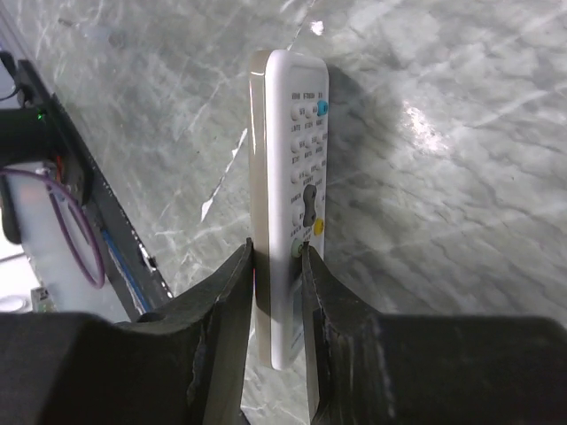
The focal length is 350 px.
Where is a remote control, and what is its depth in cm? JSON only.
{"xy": [288, 80], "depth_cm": 11.4}
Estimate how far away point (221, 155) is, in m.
0.215
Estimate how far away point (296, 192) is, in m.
0.131
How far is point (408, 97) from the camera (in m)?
0.130
